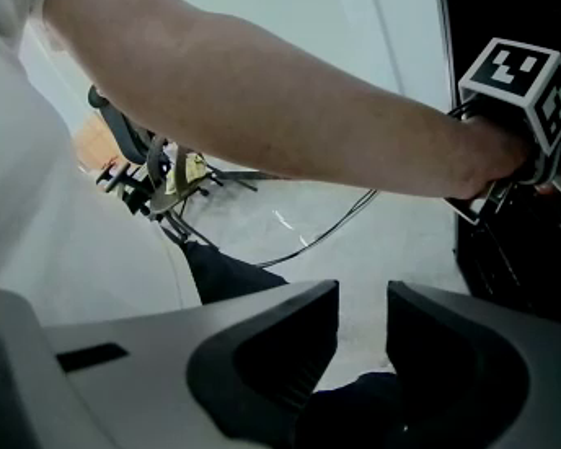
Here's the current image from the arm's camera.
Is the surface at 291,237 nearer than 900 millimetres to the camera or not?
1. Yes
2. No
2
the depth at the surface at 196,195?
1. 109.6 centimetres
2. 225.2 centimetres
2
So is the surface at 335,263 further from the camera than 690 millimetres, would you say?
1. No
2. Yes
2
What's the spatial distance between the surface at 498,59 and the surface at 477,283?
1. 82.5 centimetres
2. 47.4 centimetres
1
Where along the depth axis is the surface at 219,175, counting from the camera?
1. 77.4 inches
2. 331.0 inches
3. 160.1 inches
1
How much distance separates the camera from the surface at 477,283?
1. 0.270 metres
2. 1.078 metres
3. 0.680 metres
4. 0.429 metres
3
